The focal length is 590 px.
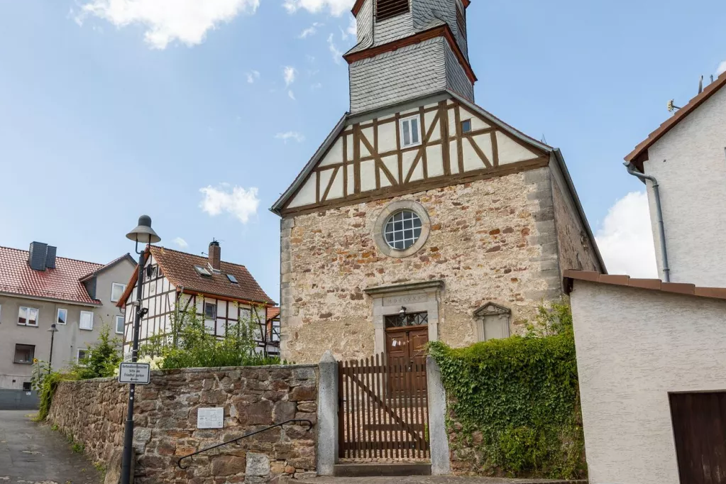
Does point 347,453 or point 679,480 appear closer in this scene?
point 679,480

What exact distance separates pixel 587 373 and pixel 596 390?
21cm

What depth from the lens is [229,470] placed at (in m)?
8.96

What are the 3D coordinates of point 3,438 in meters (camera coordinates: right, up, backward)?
(-9.53, -5.22, -14.72)

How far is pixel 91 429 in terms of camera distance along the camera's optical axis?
41.3ft

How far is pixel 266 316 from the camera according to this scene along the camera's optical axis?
3479 centimetres

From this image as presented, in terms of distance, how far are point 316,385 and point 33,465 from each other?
7.08 metres

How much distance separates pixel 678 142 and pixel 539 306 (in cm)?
435

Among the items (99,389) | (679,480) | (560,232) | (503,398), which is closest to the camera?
(679,480)

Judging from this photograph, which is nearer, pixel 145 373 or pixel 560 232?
pixel 145 373

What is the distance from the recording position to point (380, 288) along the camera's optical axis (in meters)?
15.3

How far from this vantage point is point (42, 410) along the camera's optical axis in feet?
63.7

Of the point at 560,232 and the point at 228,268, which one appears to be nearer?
the point at 560,232

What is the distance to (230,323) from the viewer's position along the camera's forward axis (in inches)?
1192

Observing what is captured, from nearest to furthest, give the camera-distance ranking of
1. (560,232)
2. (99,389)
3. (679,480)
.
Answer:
(679,480), (99,389), (560,232)

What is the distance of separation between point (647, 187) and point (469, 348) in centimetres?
653

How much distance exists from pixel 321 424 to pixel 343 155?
32.1 feet

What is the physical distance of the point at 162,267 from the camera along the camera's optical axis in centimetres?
2961

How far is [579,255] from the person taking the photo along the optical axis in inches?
699

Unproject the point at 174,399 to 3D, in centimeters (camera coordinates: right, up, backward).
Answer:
(-318, -265, -954)

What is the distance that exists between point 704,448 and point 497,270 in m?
8.15

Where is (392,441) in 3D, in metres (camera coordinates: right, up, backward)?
(0.45, -3.10, -8.91)

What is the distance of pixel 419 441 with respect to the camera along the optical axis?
8785 mm
